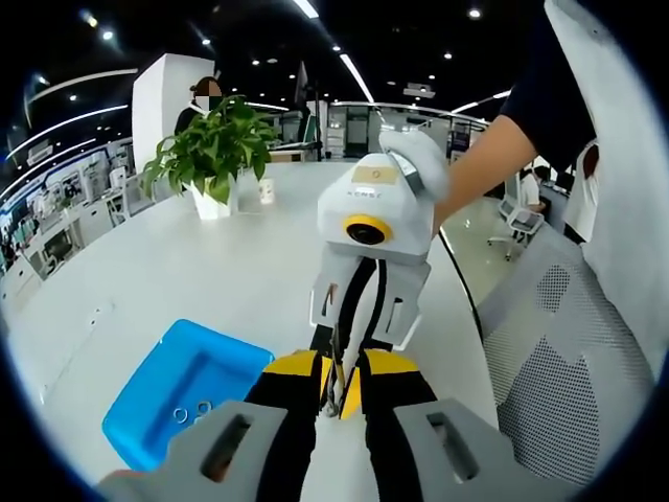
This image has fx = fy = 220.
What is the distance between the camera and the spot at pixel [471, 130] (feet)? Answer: Its depth is about 15 ft.
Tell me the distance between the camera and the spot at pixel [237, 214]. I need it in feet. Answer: That's 2 ft.
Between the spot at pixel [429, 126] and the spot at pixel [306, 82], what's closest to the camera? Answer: Closer: the spot at pixel [306, 82]
